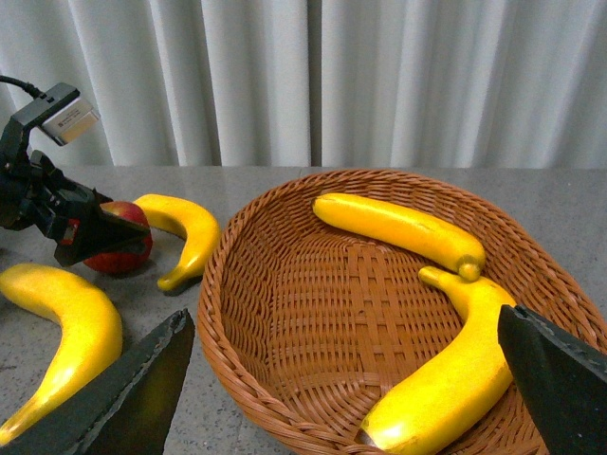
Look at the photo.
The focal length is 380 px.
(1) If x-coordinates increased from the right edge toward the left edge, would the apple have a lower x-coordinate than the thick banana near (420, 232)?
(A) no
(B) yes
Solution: A
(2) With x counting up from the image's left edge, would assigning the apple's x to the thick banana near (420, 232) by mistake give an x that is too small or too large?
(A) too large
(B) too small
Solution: B
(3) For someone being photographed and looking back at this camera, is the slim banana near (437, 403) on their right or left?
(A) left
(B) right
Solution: A
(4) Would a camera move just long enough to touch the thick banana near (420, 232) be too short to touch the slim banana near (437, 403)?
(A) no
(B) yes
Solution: A
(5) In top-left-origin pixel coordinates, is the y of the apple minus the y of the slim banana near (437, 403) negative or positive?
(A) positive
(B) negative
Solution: B
